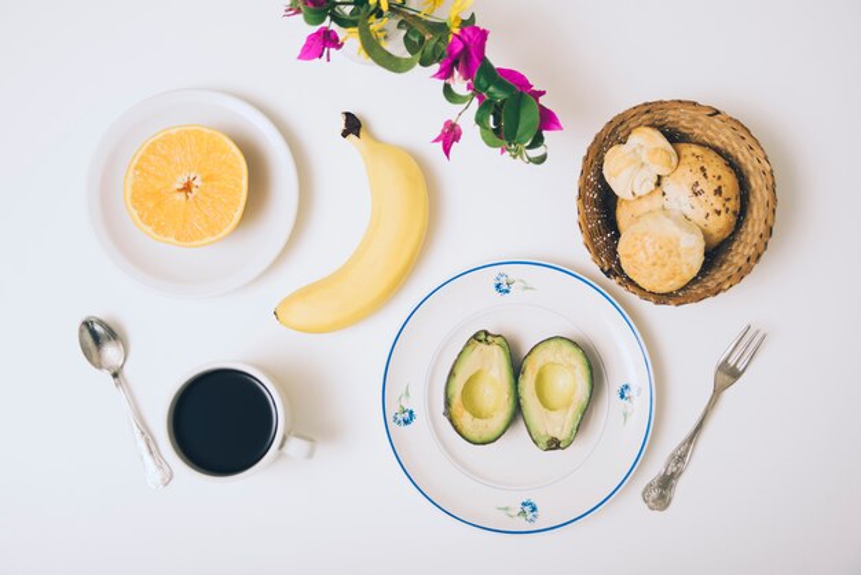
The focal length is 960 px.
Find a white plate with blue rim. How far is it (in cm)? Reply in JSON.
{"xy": [515, 457], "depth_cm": 74.4}
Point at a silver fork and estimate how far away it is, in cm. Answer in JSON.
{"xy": [685, 449], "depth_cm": 73.6}
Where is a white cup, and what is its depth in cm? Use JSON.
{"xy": [281, 422], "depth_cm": 72.2}
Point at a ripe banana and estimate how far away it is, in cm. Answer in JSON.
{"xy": [374, 246], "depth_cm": 74.1}
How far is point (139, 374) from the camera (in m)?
0.782
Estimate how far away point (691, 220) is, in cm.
68.7
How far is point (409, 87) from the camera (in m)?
0.755
